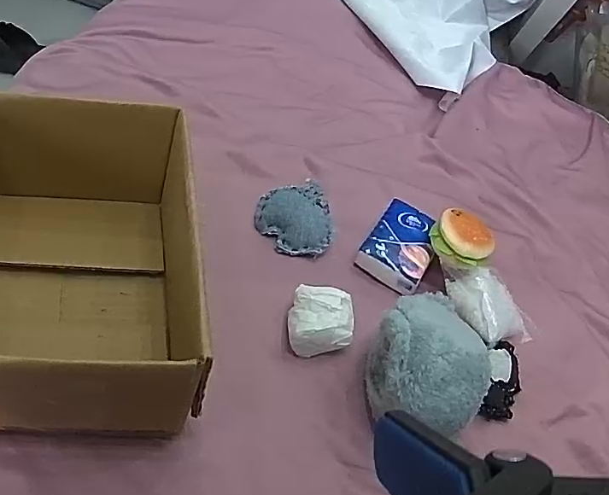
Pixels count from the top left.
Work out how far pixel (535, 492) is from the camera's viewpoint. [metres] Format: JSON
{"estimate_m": 0.085}
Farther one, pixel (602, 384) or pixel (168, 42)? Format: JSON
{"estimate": "pixel (168, 42)"}
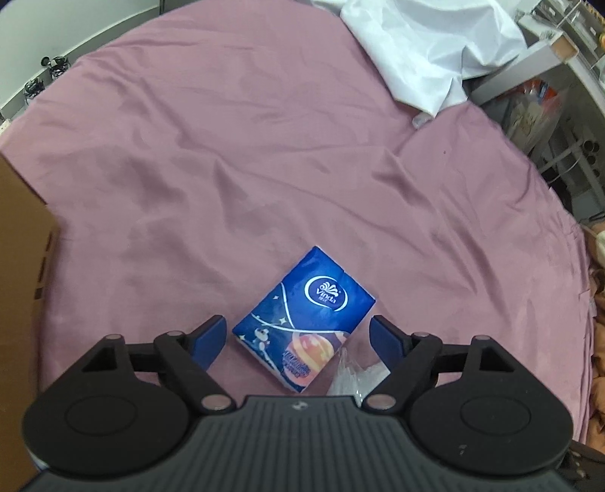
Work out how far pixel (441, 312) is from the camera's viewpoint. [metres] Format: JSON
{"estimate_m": 0.194}
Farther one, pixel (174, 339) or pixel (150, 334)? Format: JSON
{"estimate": "pixel (150, 334)"}
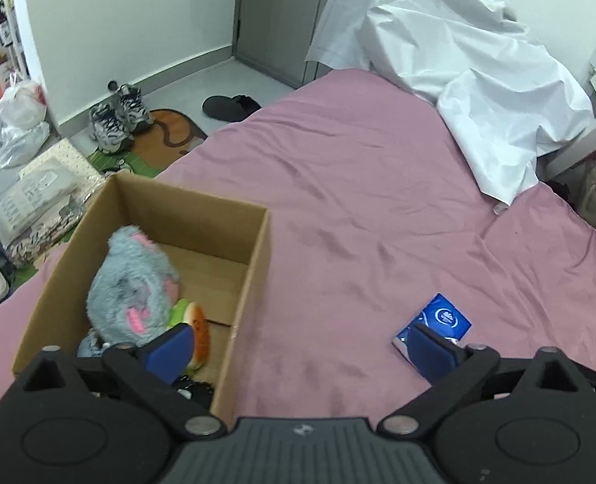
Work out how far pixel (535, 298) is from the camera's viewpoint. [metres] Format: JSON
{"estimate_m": 0.356}
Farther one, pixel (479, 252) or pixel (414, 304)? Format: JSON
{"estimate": "pixel (479, 252)"}
